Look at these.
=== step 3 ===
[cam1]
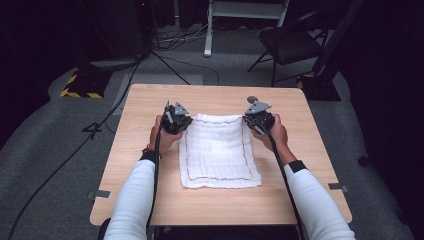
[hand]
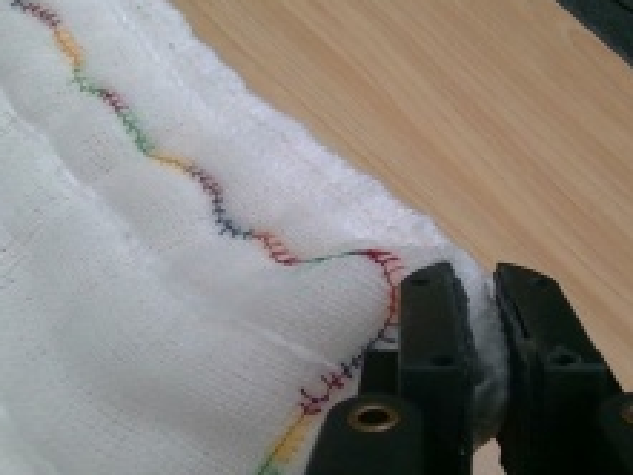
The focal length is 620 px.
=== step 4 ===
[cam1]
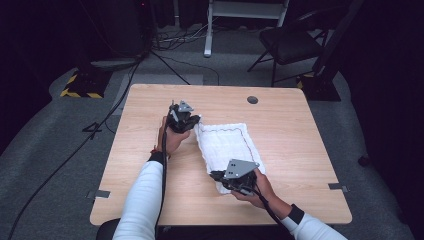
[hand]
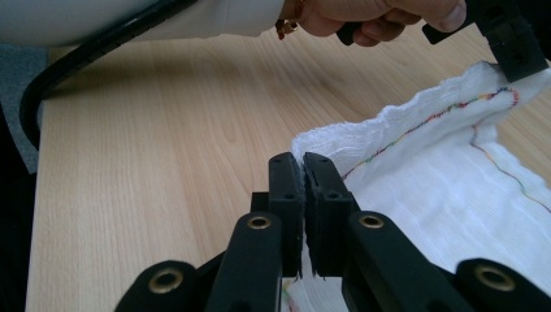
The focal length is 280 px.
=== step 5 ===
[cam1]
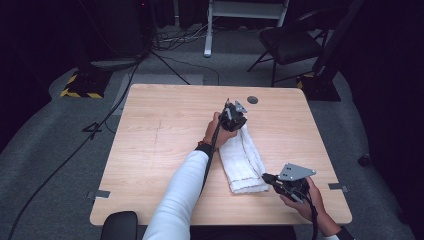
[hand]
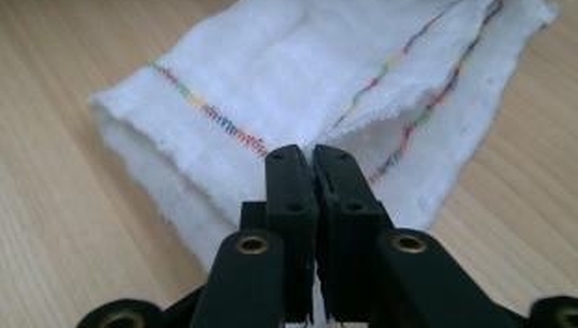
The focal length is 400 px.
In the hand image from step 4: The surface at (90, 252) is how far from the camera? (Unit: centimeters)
15.6
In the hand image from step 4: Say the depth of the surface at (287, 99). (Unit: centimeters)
26.0
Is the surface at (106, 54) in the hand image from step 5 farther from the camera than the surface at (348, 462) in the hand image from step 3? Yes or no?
Yes.
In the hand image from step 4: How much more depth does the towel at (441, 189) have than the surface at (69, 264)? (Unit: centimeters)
6.8
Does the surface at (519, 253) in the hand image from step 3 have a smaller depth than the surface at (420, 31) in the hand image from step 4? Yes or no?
Yes.
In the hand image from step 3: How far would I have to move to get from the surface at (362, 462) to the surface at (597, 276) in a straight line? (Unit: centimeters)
19.9
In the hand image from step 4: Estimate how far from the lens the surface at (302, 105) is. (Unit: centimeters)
25.8
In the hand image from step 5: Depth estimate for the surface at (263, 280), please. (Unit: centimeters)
6.2
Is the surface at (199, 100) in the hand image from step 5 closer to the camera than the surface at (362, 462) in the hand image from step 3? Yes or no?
No.
